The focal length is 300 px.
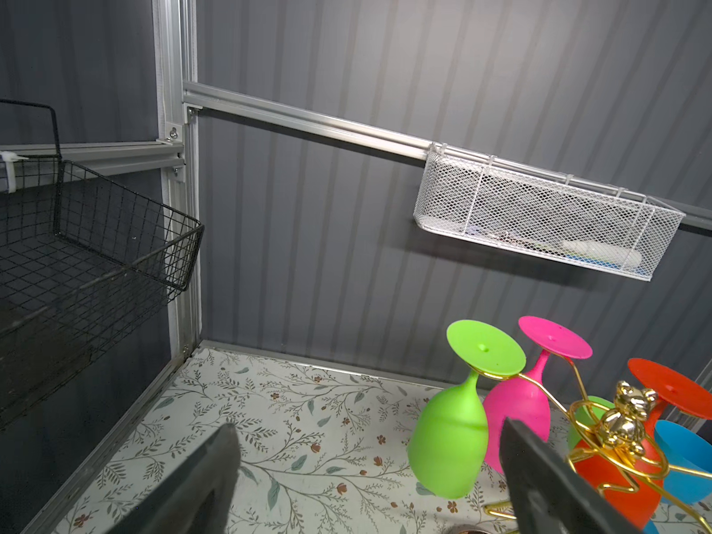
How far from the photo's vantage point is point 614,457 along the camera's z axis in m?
0.220

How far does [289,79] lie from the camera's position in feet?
1.666

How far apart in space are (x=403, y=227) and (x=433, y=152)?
153 millimetres

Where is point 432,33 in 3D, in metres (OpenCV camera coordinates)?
(0.122, -0.346, 0.469)

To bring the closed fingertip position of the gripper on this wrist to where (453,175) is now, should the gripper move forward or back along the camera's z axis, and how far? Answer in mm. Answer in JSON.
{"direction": "forward", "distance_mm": 332}

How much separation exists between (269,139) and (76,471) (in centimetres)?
54.9

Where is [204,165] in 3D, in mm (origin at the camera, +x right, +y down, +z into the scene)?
(-279, -175, 568)

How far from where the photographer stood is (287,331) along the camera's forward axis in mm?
693

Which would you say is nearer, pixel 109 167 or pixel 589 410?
pixel 589 410

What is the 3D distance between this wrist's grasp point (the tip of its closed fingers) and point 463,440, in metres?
0.260

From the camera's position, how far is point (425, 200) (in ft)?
1.544

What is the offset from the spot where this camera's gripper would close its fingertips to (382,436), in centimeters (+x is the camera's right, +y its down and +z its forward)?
(4.5, 23.6, 44.7)

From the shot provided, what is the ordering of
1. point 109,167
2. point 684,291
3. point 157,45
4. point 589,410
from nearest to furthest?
point 589,410 < point 109,167 < point 157,45 < point 684,291

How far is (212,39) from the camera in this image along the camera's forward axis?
1.624 feet

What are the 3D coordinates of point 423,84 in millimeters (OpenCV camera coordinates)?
(114, -286, 495)

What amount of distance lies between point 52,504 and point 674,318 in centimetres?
112.1

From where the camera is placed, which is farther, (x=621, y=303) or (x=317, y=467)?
(x=621, y=303)

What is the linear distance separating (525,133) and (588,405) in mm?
427

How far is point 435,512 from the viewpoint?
1.444ft

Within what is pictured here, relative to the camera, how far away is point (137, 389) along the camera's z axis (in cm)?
57.2

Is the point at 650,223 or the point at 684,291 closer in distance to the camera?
the point at 650,223

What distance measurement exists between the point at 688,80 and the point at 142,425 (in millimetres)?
1022

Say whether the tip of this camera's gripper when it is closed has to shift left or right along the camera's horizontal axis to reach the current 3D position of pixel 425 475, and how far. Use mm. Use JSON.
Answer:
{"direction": "right", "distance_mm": 73}

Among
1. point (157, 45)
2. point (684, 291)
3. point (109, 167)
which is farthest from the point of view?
point (684, 291)

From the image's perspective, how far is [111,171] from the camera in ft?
1.322

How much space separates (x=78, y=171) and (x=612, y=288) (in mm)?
906

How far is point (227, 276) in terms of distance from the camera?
2.133ft
